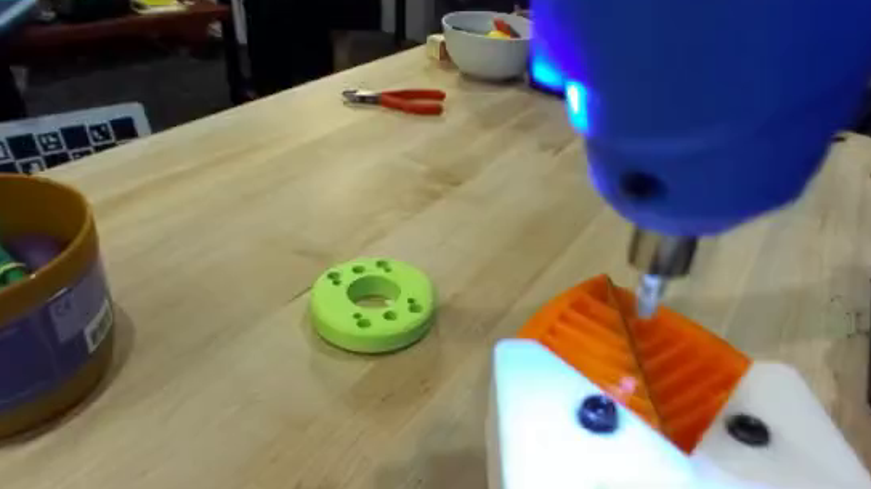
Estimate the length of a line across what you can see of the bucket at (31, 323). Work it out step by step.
True size ~ 14.9 cm
Edge pixels: (36, 177), (36, 427)
Size in the image = 427 - 177 = 250 px
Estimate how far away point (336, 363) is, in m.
0.387
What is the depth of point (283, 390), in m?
0.365
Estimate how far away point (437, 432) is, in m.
0.349
